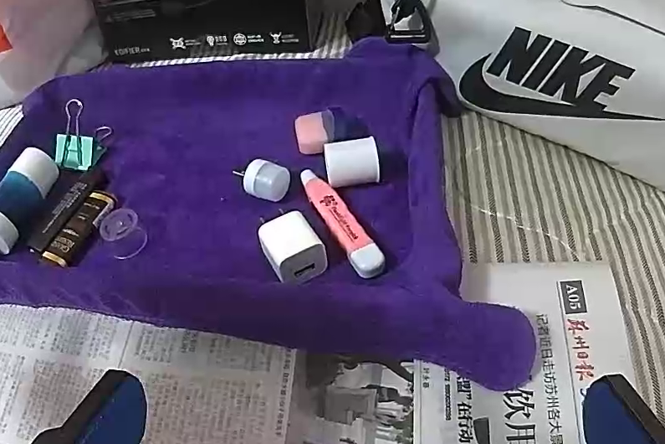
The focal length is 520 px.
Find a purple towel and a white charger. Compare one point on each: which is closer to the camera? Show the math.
Purple towel: pixel (205, 101), depth ≈ 38.3 cm
White charger: pixel (291, 249), depth ≈ 26.5 cm
Compare the depths: 26.5 < 38.3
Closer: white charger
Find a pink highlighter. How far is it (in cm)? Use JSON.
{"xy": [343, 222], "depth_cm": 29.2}
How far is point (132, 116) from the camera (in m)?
0.386
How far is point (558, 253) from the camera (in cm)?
29.4
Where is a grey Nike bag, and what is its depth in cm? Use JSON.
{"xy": [606, 18], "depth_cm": 27.4}
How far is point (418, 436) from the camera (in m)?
0.227
